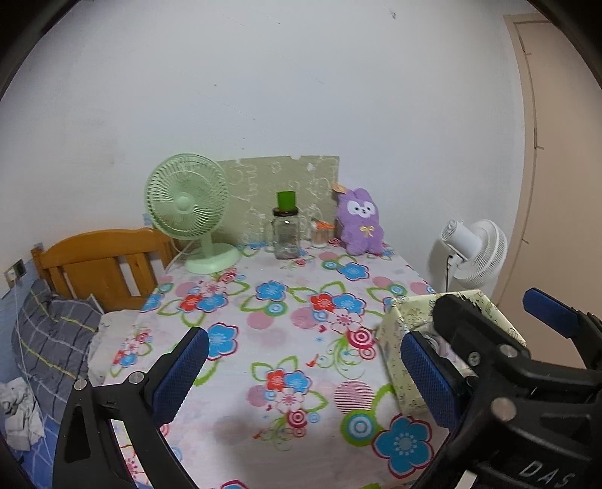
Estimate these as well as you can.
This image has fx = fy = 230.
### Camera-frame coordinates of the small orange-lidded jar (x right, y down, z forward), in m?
(0.058, -0.089, 0.704)

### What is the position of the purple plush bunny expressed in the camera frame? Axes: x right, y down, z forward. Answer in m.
(0.164, -0.119, 0.661)

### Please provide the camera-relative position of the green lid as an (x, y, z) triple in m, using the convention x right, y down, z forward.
(-0.044, -0.164, 0.597)

